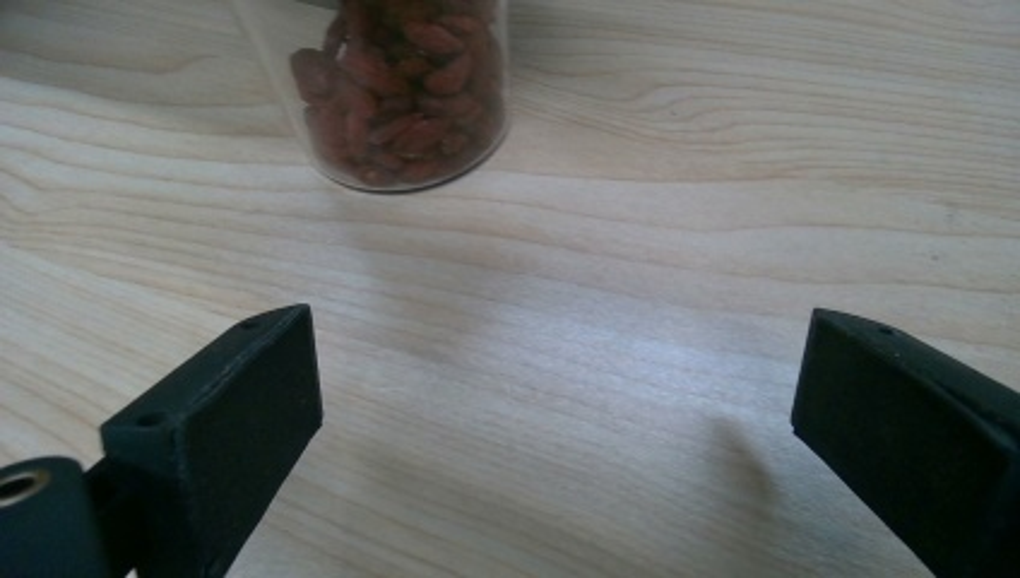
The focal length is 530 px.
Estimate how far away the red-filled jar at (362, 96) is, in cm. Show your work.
Physical size ≈ 5.5 cm
Edge pixels: (282, 96), (503, 96)
Size in the image = 503 − 282 = 221 px
Depth = focal length × physical size / size in the image = 530 × 5.5 / 221 = 13.2 cm
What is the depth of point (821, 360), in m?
0.08
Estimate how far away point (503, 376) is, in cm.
11.6
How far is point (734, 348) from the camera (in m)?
0.12
